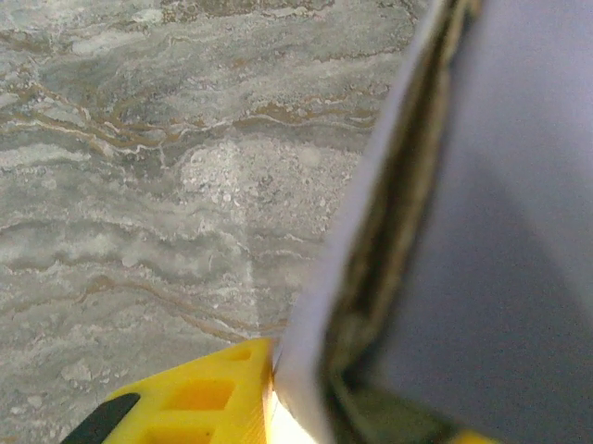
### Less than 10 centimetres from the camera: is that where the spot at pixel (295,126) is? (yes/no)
No.

